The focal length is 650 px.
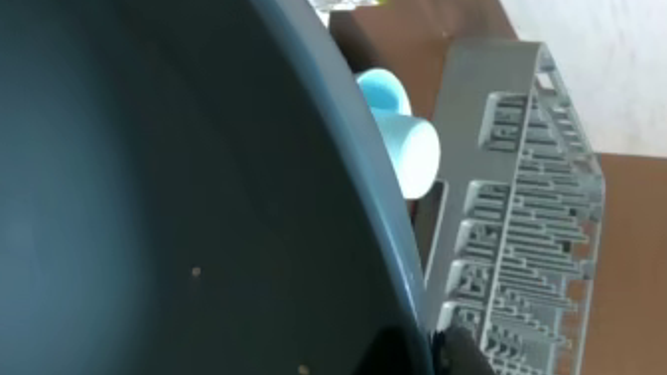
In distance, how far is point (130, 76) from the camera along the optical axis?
5.01 inches

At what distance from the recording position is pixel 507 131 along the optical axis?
24.59 inches

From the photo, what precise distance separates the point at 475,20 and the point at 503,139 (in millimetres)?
191

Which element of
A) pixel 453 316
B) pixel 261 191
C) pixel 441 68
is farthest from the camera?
pixel 441 68

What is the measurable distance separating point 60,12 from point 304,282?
2.70 inches

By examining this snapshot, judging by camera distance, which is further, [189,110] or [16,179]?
[16,179]

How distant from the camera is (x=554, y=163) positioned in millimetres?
869

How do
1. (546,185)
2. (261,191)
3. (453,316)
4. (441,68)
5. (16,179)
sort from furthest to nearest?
1. (546,185)
2. (441,68)
3. (453,316)
4. (16,179)
5. (261,191)

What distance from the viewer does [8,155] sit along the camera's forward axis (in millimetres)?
144

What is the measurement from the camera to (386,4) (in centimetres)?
56.4

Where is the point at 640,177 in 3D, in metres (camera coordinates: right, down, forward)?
(0.569, -0.017, 1.139)

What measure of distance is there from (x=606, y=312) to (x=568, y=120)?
1.487 ft

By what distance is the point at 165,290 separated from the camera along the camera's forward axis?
0.145 metres

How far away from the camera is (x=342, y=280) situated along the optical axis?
0.121 m

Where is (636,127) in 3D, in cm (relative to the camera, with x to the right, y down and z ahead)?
(50.8, -9.9, 102.5)

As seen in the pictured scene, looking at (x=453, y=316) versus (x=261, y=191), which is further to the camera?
(x=453, y=316)

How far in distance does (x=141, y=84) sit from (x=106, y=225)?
1.39 inches

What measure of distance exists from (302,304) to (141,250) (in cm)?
3.9

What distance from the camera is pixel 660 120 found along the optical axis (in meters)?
0.979

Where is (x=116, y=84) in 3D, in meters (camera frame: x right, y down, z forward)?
(-0.042, -0.020, 0.130)

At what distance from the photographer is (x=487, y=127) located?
63.5 cm

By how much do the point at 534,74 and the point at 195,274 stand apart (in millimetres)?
558

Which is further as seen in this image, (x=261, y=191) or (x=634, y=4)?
(x=634, y=4)
